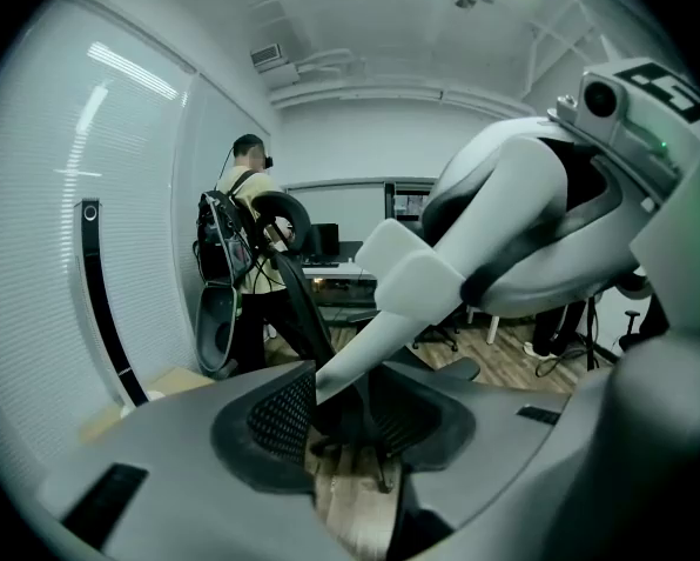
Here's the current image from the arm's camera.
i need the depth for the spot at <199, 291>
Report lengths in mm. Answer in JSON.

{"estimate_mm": 999}

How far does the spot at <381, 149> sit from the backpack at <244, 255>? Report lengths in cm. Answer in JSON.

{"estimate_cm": 200.1}

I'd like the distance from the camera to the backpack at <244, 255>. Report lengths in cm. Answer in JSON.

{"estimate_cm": 75.5}

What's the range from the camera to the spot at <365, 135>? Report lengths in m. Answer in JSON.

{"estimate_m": 1.790}

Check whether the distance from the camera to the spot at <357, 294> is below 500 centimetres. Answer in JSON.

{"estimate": true}

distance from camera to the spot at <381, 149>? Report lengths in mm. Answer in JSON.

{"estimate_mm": 1820}

